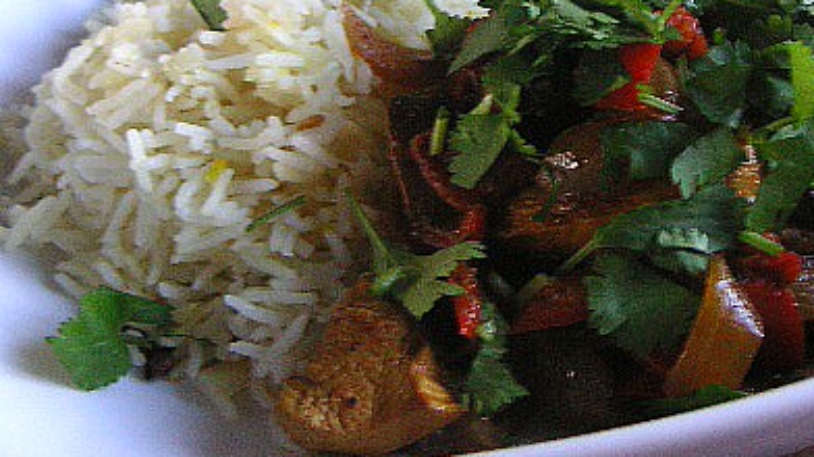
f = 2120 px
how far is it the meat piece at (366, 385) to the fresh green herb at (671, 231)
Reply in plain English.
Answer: In the real scene, the meat piece at (366, 385) and the fresh green herb at (671, 231) are separated by 0.069 metres, point to point.
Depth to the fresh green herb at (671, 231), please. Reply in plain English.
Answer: The distance from the camera to the fresh green herb at (671, 231) comes out to 0.430 metres.
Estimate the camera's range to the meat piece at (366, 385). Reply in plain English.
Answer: The meat piece at (366, 385) appears at a camera distance of 0.425 metres.
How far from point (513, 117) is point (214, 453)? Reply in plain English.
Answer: Going straight from point (214, 453) to point (513, 117) covers 0.093 metres.
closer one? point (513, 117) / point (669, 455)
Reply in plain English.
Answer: Of point (513, 117) and point (669, 455), nearest the camera position is point (669, 455).
